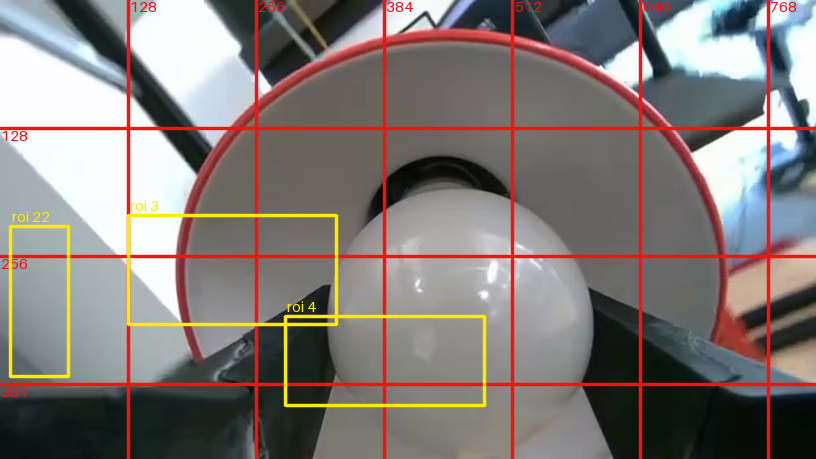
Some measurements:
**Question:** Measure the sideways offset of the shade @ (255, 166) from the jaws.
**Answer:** 0.054 meters left.

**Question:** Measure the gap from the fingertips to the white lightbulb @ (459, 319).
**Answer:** Approx. 0.030 meters.

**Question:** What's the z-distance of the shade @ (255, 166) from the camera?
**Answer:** Approx. 0.111 meters.

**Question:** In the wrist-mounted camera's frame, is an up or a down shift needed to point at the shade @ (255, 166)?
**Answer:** Up.

